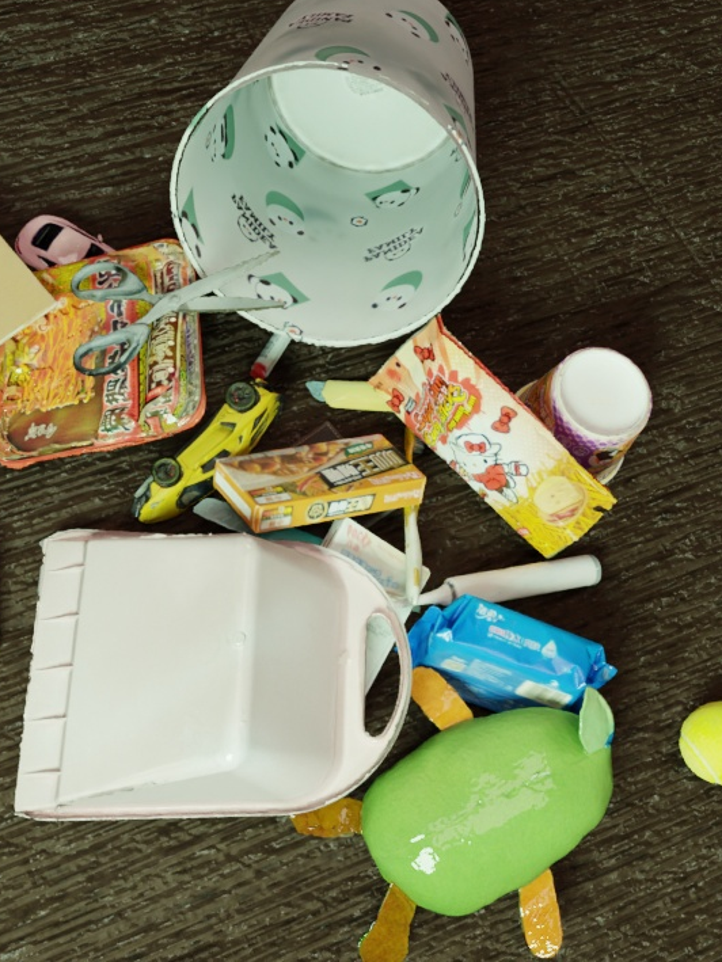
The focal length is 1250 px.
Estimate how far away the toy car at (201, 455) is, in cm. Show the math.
Edge pixels: (268, 389), (140, 522)
Actual size ≈ 14.8 cm
Apparent size = √((268 - 140)² + (522 - 389)²) = 185 px
Distance from the camera = focal length × actual size / apparent size = 1250 × 14.8 / 185 = 100.0 cm
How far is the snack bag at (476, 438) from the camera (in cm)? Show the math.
Edge pixels: (398, 349), (584, 535)
Actual size ≈ 21.2 cm
Apparent size = √((584 - 398)² + (535 - 349)²) = 263 px
Distance from the camera = focal length × actual size / apparent size = 1250 × 21.2 / 263 = 100.8 cm
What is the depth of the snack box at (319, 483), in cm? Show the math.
Edge pixels: (224, 498), (416, 466)
Actual size ≈ 15.3 cm
Apparent size = √((416 - 224)² + (498 - 466)²) = 195 px
Distance from the camera = focal length × actual size / apparent size = 1250 × 15.3 / 195 = 98.1 cm
